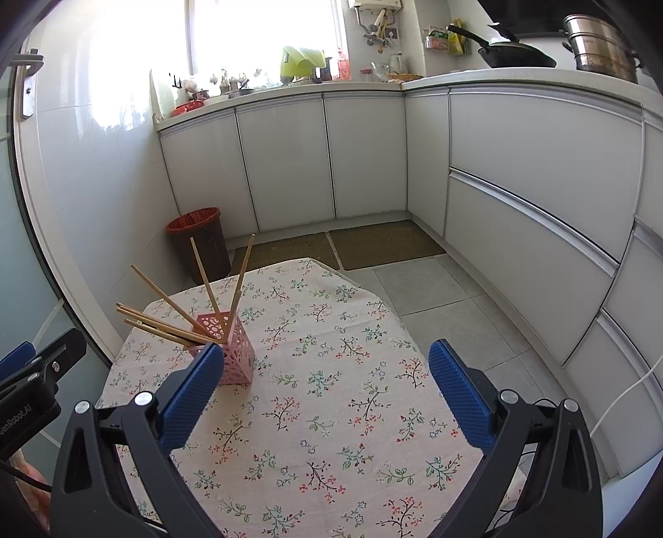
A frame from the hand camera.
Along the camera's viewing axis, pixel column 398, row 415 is 29.7 cm out.
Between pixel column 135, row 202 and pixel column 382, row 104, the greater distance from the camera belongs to pixel column 382, row 104.
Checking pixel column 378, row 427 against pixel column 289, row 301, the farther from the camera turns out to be pixel column 289, row 301.
